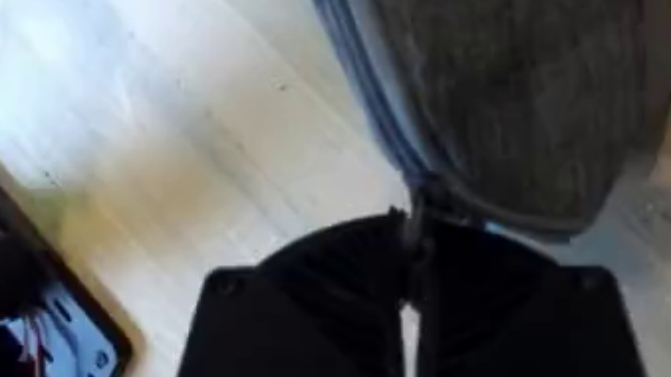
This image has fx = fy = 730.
- How far away from the viewer does the point at 483,133 sit (cm)? Roughly is fine.
= 18
- Checking: how far is the point at 483,133 from the point at 8,296 (cm)? Roughly is fine.
= 32
- Which of these two is further from the camera: the point at 153,76, the point at 556,86?
= point at 153,76
- Between the point at 662,308 and the point at 8,296, which is nearer the lens?
= point at 662,308
- Let me know whether the point at 205,153 is farther from the camera than 10 cm.
= yes
- Is the point at 542,22 in excess of 13 cm from the lens?
= yes
- Distance between the point at 153,76 and the point at 205,153 please
(Unit: cm) Roughly is fine.
= 4
